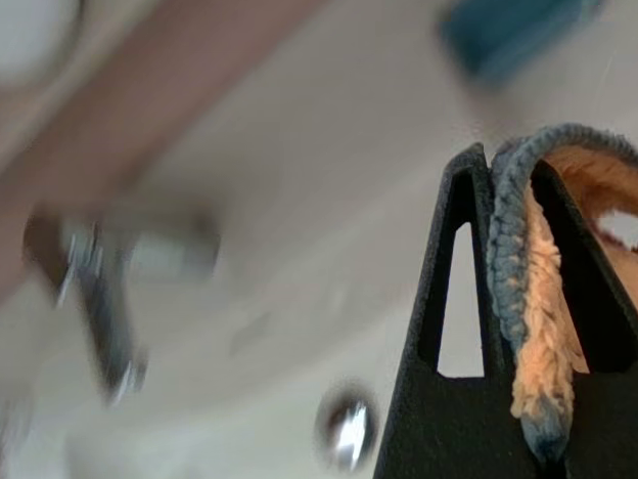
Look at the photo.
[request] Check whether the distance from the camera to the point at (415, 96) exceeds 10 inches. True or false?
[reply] true
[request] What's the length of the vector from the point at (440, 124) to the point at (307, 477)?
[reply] Somewhere around 14.8 inches.
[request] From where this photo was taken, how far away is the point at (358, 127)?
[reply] 21.0 inches.
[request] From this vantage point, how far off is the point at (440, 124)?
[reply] 18.7 inches or so.
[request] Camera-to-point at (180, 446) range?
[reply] That's 30.5 inches.
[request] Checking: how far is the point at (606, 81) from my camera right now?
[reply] Close to 18.4 inches.
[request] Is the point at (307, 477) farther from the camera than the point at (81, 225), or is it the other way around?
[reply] The point at (307, 477) is deeper.
